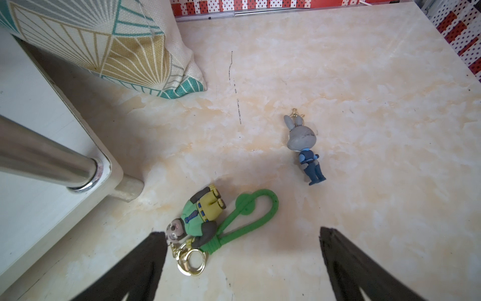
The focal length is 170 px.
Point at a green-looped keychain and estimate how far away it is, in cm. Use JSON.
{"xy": [246, 200], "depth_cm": 19.2}
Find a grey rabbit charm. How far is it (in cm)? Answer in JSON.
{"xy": [301, 141], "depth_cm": 19.6}
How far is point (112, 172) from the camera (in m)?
0.151
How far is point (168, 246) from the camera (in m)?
0.180
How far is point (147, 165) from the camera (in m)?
0.223
